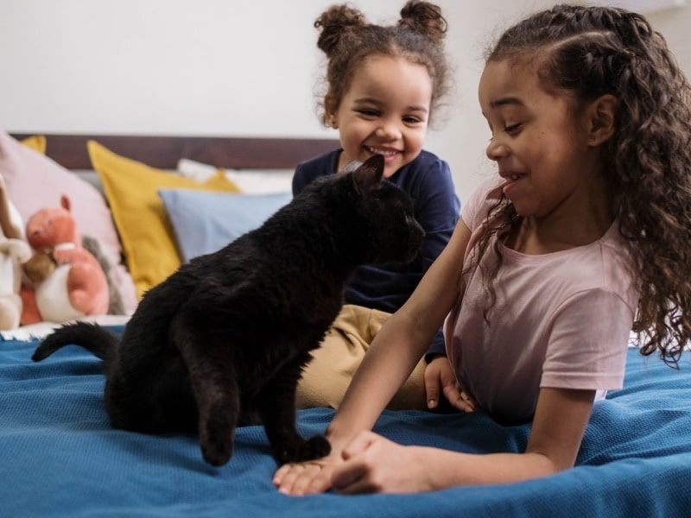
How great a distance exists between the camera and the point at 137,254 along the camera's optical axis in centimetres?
268

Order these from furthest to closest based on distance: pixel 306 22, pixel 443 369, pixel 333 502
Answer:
pixel 306 22 → pixel 443 369 → pixel 333 502

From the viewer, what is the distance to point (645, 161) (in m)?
1.12

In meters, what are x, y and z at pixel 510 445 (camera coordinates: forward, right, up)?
(1.18, 0.25, -0.29)

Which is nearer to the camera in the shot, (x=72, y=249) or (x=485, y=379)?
(x=485, y=379)

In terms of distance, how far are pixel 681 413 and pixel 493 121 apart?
58 cm

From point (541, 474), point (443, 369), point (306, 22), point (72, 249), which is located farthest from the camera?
point (306, 22)

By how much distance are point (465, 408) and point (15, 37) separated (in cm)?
232

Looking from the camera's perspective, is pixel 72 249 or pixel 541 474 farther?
pixel 72 249

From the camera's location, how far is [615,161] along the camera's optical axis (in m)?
1.15

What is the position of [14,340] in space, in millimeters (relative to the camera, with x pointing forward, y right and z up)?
(1971, -850, -209)

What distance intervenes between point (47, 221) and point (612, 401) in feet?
5.45

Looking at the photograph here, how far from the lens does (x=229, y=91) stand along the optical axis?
10.8ft

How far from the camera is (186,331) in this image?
1037 mm

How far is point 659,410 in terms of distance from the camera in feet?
4.24

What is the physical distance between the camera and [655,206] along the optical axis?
44.1 inches

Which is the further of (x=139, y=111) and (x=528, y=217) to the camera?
(x=139, y=111)

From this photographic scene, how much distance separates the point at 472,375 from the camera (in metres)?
1.36

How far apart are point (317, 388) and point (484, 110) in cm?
63

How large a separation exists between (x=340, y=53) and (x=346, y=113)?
0.19m

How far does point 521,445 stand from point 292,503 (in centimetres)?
48

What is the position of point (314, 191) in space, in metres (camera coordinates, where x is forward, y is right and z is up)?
(1.19, -0.05, 0.11)

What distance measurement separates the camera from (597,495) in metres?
0.91
